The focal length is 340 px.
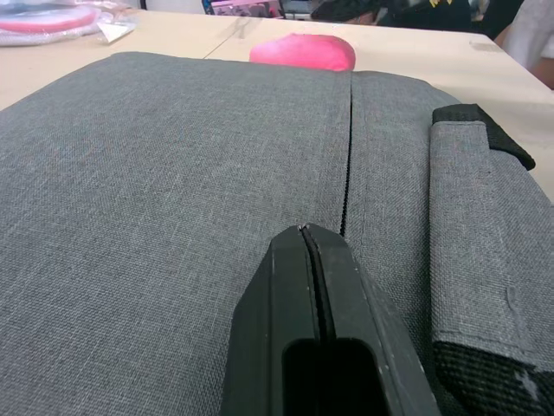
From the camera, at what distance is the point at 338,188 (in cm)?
12.5

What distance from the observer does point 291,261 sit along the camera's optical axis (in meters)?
0.071

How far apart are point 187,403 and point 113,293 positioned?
0.122ft

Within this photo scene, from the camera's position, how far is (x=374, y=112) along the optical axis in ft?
0.571

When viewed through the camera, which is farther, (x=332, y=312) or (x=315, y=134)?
(x=315, y=134)

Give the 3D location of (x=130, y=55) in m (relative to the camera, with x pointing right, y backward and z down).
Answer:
(-0.103, -0.236, -0.105)

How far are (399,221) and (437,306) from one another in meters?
0.038

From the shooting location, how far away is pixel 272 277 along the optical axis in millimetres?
67

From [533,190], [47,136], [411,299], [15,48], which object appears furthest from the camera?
[15,48]

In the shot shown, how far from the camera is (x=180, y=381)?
0.077m

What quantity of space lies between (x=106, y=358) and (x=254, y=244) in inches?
1.92

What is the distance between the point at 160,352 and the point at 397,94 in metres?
0.174

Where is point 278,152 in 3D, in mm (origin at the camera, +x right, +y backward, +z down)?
(0, -143, -23)

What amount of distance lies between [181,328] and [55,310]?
3.5 cm

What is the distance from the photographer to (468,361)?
0.233 feet

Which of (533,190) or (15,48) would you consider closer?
(533,190)

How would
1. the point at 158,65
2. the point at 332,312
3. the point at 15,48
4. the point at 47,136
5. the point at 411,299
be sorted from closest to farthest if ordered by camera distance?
the point at 332,312
the point at 411,299
the point at 47,136
the point at 158,65
the point at 15,48

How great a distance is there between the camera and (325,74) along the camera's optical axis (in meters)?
0.229

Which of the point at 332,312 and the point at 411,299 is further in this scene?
the point at 411,299

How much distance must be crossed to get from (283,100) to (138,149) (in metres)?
0.083

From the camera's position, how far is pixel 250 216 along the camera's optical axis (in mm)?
116

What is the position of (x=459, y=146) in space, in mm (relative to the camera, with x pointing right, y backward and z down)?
(72, -134, -24)

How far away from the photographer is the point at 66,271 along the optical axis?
0.097m
